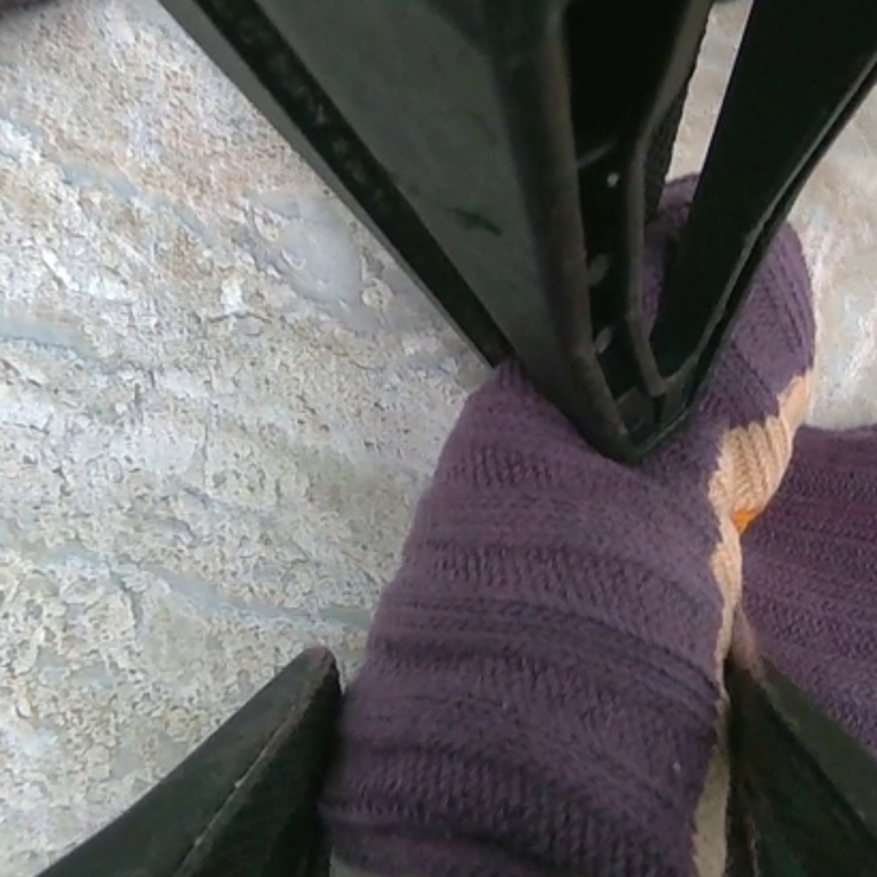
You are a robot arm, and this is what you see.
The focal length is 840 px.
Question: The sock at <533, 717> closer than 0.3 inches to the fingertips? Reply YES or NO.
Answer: NO

